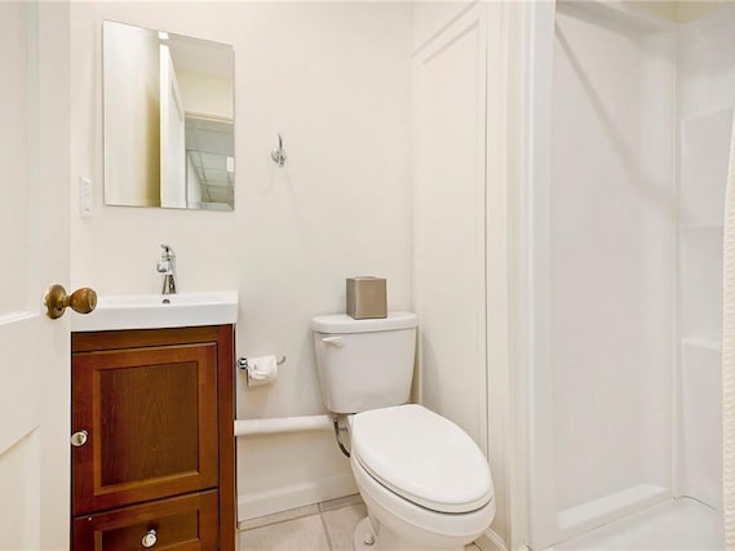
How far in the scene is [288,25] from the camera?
144cm

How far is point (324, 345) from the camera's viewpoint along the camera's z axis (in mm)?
1333

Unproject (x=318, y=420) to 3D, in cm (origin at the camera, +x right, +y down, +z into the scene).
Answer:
(-20, 57, 144)

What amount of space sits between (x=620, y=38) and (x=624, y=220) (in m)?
0.69

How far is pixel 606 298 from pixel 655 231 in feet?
1.22

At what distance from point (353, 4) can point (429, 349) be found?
148cm

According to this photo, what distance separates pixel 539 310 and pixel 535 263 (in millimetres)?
145

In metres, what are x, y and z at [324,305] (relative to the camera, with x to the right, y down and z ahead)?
(-0.18, 0.12, 1.50)

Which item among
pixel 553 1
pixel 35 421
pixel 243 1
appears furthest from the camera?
pixel 243 1

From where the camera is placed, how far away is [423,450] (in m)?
1.05

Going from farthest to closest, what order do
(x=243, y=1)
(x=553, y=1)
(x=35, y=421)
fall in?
1. (x=243, y=1)
2. (x=553, y=1)
3. (x=35, y=421)

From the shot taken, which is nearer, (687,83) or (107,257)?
(107,257)

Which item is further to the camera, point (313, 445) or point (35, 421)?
point (313, 445)

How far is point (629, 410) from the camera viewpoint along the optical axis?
1.49m

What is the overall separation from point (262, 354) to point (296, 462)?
1.53 ft

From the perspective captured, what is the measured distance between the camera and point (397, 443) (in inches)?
42.6

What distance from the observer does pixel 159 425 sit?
0.91m

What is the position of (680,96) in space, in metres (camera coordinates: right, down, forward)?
(1.26, -0.73, 1.55)

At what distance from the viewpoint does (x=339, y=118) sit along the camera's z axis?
5.01ft

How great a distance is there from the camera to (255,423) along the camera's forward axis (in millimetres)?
1357

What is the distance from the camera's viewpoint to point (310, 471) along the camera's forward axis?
1.49 metres

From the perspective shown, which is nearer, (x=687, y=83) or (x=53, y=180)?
(x=53, y=180)

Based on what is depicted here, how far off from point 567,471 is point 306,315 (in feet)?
3.61
